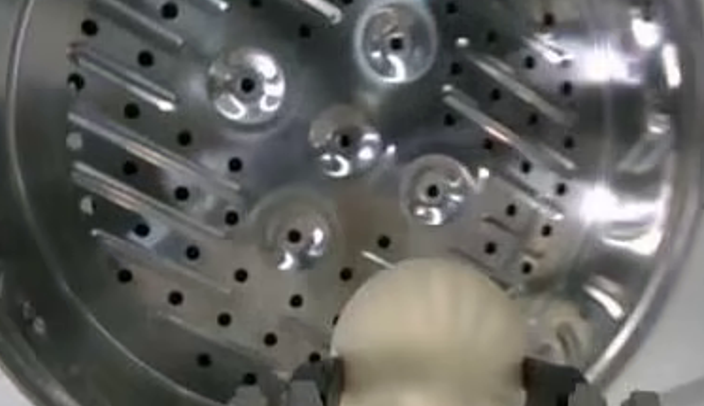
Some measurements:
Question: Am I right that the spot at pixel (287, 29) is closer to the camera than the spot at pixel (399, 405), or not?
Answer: nope

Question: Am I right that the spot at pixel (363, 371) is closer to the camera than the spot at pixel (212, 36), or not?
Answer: yep

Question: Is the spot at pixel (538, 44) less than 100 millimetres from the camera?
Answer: nope

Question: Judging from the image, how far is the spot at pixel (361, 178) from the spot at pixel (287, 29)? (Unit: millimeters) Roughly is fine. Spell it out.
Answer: seventy-five millimetres

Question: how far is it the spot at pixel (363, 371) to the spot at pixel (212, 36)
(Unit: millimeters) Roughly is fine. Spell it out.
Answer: one hundred fifty-six millimetres

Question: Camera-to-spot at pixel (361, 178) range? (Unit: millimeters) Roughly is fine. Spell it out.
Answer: two hundred ninety-seven millimetres

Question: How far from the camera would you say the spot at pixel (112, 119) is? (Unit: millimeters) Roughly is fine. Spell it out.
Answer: two hundred seventy-five millimetres

